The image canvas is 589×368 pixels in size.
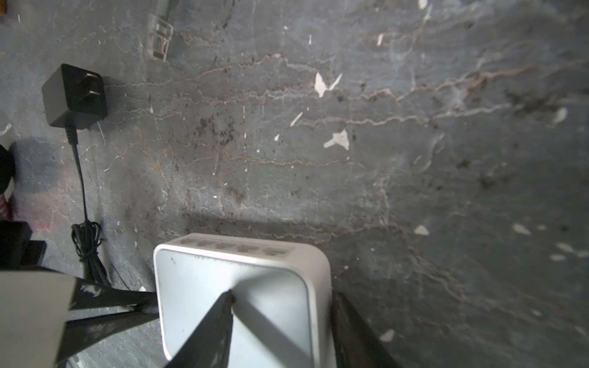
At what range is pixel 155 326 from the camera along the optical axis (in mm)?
172

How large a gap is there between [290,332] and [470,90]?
104mm

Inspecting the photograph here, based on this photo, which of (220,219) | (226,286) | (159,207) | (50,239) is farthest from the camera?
(50,239)

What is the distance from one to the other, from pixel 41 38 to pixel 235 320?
0.368 metres

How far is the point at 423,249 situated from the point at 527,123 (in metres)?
0.048

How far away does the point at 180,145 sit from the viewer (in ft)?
0.456

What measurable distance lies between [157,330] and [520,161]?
240 mm

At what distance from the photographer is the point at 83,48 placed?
193mm

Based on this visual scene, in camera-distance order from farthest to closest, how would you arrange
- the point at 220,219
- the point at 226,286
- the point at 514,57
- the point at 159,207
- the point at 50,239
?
the point at 50,239 → the point at 159,207 → the point at 220,219 → the point at 226,286 → the point at 514,57

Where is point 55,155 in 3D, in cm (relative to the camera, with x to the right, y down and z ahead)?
(-27.3, -3.3, 24.8)

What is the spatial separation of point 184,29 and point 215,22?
0.086 feet

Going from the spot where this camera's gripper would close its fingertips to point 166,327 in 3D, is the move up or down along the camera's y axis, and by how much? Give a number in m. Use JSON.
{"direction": "down", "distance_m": 0.029}

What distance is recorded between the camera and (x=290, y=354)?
0.083m

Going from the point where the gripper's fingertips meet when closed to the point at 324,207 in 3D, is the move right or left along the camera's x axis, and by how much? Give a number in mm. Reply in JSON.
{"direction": "right", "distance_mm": 20}

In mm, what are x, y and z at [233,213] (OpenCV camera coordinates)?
(-29, 16, 122)

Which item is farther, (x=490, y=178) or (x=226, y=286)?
(x=226, y=286)

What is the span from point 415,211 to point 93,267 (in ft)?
0.886

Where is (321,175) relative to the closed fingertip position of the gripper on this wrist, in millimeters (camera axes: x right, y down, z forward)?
(19, -54, 1)

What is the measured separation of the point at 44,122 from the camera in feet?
0.842

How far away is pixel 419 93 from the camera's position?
7.5 centimetres

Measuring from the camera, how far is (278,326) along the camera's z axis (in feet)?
0.277

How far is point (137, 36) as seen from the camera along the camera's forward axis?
0.152 meters

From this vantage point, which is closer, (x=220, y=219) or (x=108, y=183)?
(x=220, y=219)

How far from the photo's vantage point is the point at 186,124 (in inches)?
5.29

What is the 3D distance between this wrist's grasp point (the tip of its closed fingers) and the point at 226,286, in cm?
2.6

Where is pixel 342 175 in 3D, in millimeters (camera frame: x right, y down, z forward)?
(26, -4, 91)

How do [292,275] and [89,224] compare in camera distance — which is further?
[89,224]
